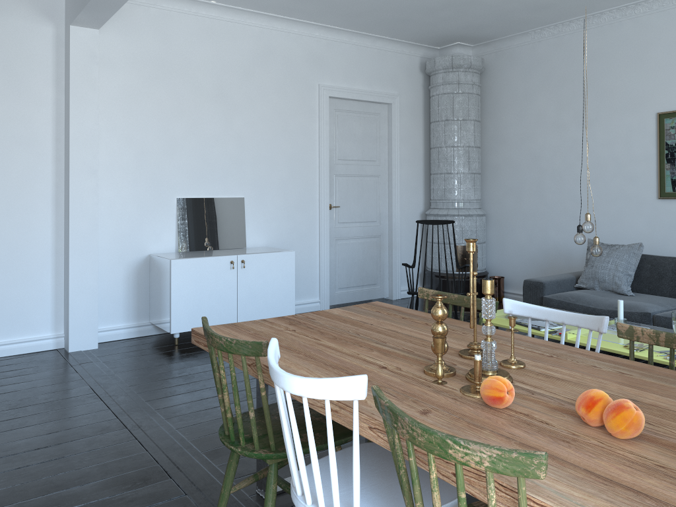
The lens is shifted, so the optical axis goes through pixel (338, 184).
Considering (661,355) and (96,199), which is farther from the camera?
(96,199)

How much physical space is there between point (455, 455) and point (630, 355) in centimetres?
117

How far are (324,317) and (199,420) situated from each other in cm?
119

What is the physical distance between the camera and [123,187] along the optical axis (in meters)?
5.14

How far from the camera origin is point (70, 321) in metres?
4.69

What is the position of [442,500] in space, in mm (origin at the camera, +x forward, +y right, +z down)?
(1589, 286, 865)

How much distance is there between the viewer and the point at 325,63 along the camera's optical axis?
254 inches

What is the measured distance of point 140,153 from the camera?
206 inches

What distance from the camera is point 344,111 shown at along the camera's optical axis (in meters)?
6.66

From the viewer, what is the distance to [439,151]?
695 centimetres

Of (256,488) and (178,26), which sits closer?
(256,488)

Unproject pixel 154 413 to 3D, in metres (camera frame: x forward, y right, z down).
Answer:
(3.38, -1.07, 1.34)

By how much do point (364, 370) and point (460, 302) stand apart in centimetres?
93

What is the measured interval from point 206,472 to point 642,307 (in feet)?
11.6

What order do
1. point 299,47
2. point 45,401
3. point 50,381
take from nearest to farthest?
point 45,401, point 50,381, point 299,47

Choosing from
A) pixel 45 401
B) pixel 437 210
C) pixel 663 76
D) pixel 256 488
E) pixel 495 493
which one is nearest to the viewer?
pixel 495 493

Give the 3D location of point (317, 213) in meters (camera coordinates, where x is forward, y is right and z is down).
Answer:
(6.35, -0.22, 0.32)

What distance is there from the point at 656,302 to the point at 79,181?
189 inches

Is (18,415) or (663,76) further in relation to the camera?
(663,76)

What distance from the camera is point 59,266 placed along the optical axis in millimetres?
4833

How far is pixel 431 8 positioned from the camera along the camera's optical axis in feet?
18.9

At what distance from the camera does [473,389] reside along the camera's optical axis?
1.66 metres

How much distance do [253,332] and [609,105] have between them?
489 centimetres
